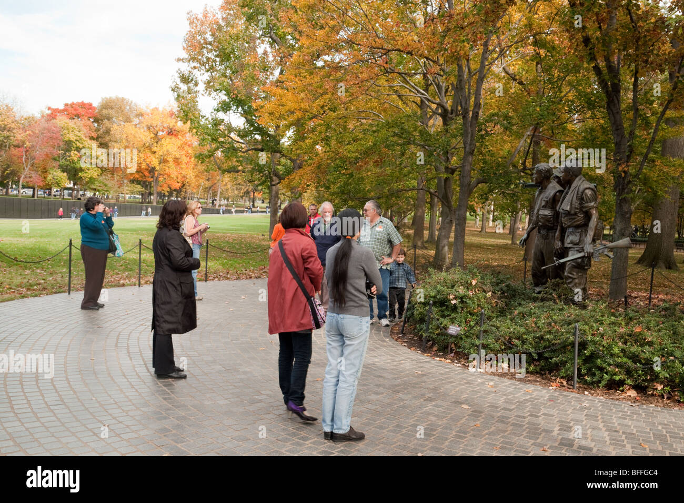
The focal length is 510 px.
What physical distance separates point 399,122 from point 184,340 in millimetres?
10383

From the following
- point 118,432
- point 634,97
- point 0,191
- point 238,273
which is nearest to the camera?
point 118,432

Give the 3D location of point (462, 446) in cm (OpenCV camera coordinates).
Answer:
(104, 169, 441)

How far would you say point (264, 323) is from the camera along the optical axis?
9.48m

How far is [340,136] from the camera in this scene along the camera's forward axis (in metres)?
15.9

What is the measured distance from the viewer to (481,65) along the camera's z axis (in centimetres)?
1395

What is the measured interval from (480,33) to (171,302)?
809 centimetres

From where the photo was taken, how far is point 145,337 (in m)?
7.86

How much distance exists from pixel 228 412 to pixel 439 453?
6.83 ft

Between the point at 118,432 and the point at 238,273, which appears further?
the point at 238,273

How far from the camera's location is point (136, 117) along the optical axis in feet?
225

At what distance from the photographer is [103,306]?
998cm

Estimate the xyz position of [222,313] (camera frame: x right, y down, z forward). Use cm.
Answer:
(-241, 124, 1027)

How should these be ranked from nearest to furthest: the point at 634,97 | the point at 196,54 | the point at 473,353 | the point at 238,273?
the point at 473,353, the point at 634,97, the point at 238,273, the point at 196,54

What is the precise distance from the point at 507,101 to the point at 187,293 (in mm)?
14582

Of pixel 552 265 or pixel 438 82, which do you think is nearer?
pixel 552 265

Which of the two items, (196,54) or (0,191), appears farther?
(0,191)

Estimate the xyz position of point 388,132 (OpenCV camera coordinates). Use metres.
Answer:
(1.41, -3.59, 15.36)

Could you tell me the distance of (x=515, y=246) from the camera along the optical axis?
115 feet

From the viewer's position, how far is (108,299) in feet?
36.1

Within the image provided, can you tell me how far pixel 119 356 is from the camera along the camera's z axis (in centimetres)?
675

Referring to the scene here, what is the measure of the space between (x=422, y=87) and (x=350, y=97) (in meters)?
7.82

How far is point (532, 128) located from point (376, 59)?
6.09m
